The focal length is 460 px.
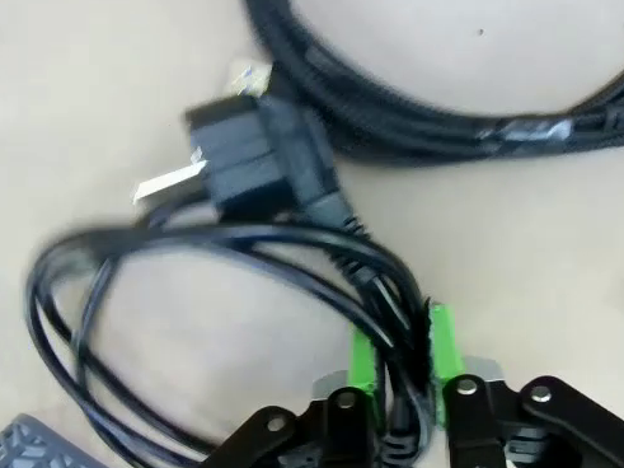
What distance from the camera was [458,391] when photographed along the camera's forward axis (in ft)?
0.333

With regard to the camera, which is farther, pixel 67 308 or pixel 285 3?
pixel 67 308

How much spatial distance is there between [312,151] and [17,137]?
4.94 inches

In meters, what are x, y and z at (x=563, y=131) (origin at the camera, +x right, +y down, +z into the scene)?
(0.068, -0.028, 0.111)

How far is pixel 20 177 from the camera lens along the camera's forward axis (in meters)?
0.163

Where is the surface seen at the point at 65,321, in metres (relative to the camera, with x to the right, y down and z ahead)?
(-0.109, 0.038, 0.182)

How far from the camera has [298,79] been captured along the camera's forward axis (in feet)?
0.408

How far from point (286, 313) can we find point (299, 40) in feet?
0.299

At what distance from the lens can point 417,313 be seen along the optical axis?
0.138 m

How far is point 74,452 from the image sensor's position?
21.0cm

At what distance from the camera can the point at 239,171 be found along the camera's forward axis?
0.119 metres

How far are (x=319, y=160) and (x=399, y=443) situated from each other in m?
0.099

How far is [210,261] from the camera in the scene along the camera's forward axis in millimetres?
158

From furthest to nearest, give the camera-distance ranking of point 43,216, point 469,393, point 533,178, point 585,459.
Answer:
point 43,216
point 533,178
point 469,393
point 585,459

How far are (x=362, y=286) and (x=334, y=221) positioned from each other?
2.3 centimetres

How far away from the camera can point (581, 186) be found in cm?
12.9

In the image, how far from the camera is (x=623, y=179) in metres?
0.125

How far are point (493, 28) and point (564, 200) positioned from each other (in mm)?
58

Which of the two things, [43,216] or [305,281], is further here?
[43,216]

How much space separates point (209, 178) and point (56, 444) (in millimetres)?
193

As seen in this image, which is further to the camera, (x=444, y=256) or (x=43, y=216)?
(x=43, y=216)

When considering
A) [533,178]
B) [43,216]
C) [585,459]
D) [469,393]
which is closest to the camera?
[585,459]

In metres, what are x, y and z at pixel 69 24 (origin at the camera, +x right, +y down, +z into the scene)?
(-0.089, -0.075, 0.139)
